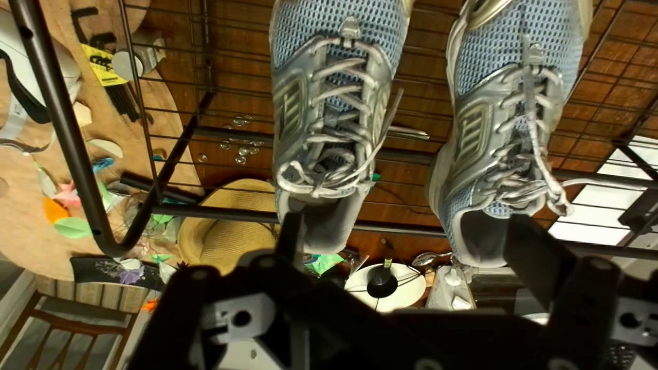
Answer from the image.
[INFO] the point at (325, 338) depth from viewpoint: 3.3 inches
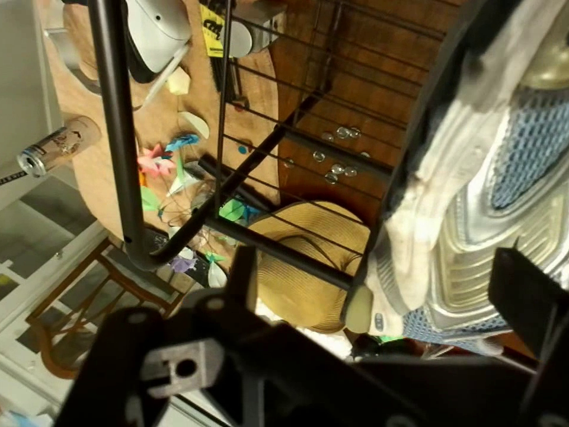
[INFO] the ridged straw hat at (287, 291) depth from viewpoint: 30.1 inches
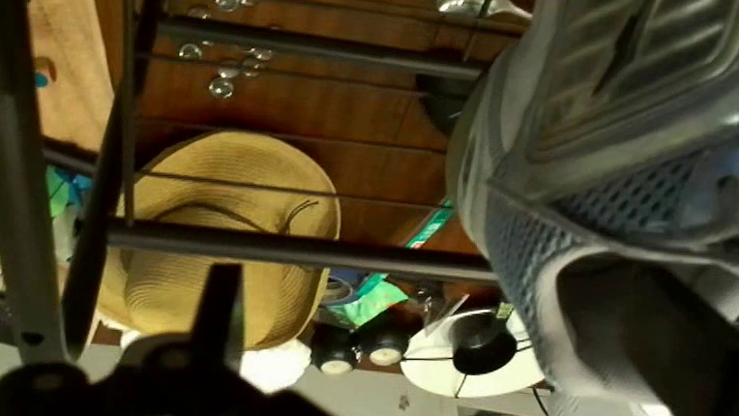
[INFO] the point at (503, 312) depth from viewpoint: 33.7 inches
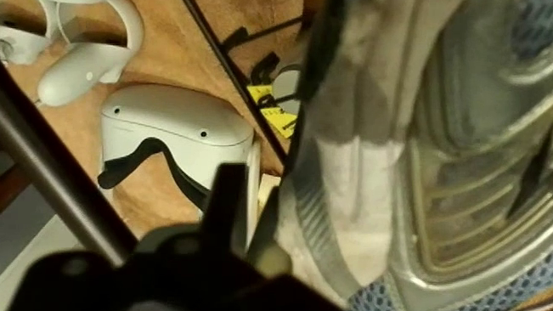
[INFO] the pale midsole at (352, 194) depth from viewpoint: 6.5 inches
